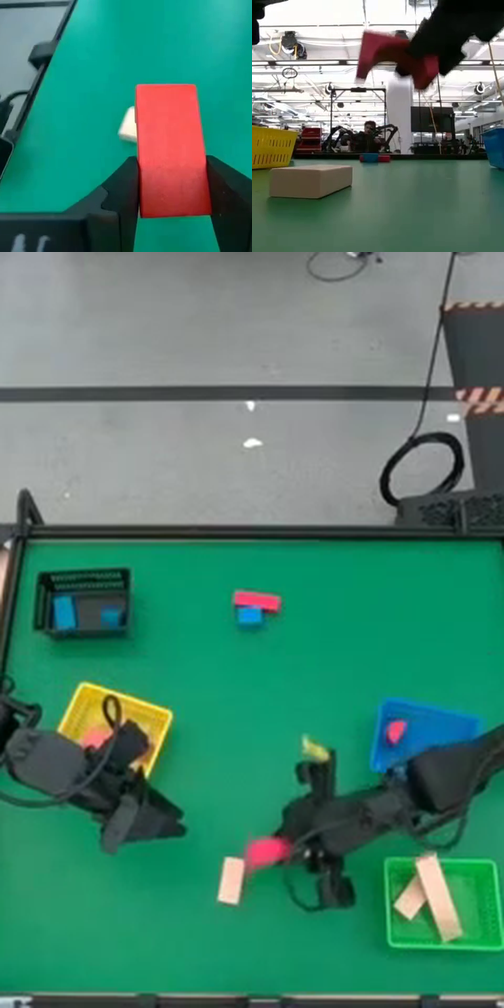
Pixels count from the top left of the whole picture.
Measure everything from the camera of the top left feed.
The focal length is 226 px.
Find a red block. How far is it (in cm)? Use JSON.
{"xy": [171, 143], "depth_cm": 10.3}
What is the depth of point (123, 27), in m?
0.304
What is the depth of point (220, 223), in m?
0.080
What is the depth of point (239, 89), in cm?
23.2
